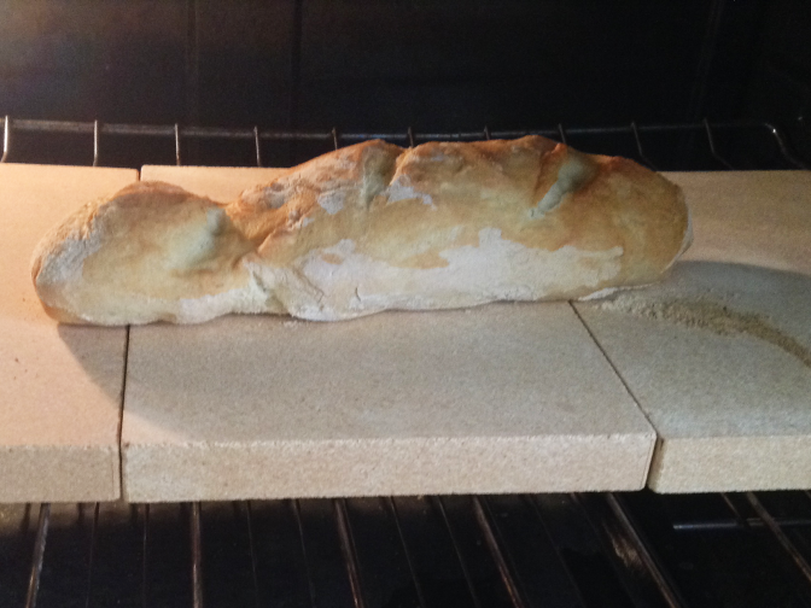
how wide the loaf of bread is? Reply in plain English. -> Roughly 0.075 m.
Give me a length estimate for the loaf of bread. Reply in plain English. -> 0.300 m or so.
